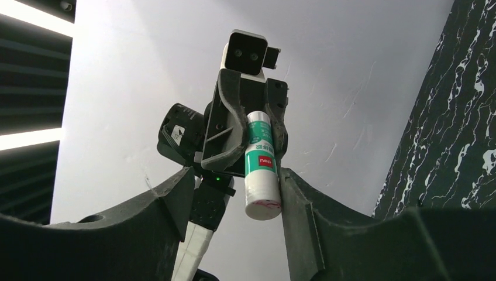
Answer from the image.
(1) the glue stick at column 262, row 207 how wide
A) 3 centimetres B) 2 centimetres
Solution: B
(2) Tell me the distance from the viewpoint to the glue stick at column 262, row 207.
A) 7 centimetres B) 13 centimetres C) 4 centimetres
Solution: B
